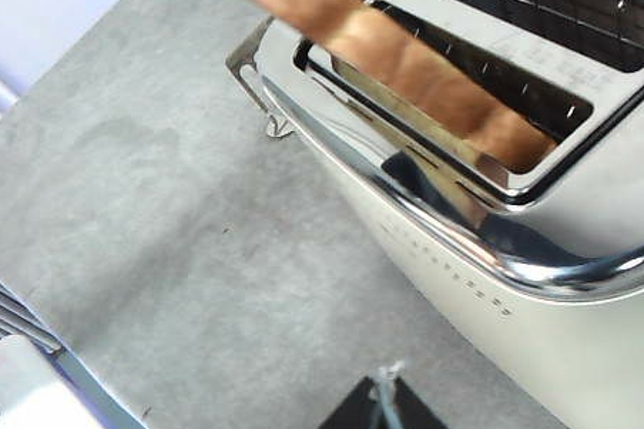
The range from the camera to the toaster located at (594, 224) is 19.5 cm.
The range from the camera to the slice located at (382, 60) is 21.3 cm.
To face the slice located at (382, 60) head-on, the hand should translate 0.3 cm left and 5.8 cm up.
